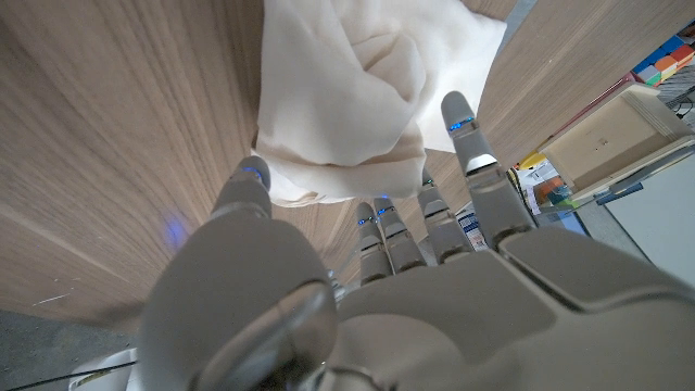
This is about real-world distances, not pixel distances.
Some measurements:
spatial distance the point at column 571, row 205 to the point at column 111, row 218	139.3cm
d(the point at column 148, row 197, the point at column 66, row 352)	81.9cm
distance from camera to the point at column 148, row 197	20.1cm
